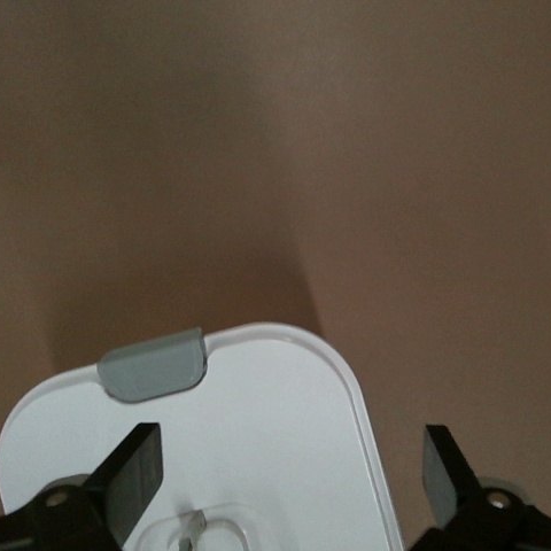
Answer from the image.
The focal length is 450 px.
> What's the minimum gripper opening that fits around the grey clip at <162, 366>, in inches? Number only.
1.3
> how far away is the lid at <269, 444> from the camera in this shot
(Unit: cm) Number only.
27.1
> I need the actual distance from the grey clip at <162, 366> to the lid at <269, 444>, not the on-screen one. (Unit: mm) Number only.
80
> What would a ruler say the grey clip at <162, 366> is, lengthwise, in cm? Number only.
6.4
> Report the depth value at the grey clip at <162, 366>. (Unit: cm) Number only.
26.4
